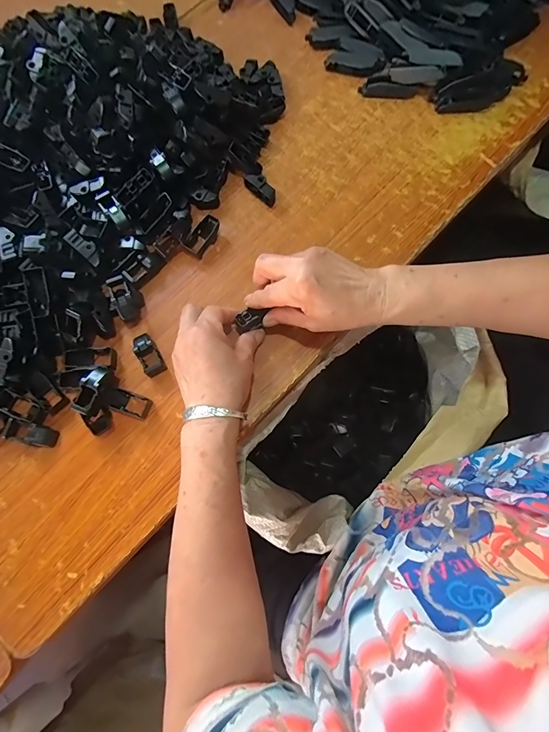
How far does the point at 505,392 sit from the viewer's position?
0.437 m

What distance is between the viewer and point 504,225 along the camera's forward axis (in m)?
0.645

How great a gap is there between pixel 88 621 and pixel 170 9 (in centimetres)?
120.6

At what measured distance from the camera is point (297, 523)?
42.0 cm

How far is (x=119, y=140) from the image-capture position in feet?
1.359

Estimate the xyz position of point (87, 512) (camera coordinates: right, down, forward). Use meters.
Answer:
(-0.191, 0.150, 0.372)

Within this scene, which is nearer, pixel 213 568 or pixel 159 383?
pixel 213 568

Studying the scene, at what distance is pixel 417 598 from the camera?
22.5cm

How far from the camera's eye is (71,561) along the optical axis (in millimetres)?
360

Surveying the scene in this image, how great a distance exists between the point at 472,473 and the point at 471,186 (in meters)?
0.350

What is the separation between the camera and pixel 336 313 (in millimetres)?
333

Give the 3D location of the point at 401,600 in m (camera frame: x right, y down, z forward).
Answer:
(0.079, 0.145, 0.225)

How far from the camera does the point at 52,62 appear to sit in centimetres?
41.7

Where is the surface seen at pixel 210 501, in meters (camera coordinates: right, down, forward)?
(-0.053, 0.112, 0.301)

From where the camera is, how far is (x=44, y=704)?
429 millimetres

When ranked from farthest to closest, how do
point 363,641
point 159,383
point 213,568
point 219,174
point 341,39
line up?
point 341,39
point 219,174
point 159,383
point 213,568
point 363,641

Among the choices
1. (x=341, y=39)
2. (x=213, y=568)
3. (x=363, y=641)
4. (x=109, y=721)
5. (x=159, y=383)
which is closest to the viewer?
(x=363, y=641)

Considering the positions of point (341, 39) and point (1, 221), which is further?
point (341, 39)

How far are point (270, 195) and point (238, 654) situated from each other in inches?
17.90

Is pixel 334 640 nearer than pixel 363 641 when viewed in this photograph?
No

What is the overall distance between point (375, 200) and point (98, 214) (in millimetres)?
335

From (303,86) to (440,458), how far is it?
0.519 metres

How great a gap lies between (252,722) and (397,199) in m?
0.505
